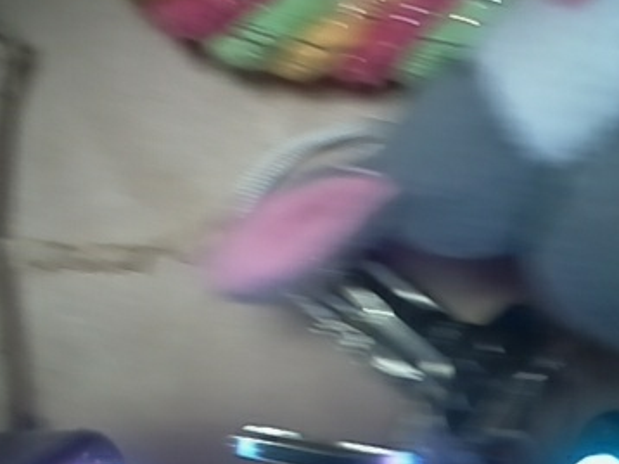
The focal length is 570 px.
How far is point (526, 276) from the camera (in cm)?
10.9
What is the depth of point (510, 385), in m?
0.10
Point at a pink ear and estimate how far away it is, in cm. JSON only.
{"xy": [303, 225], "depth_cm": 7.1}
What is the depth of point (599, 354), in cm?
10.9
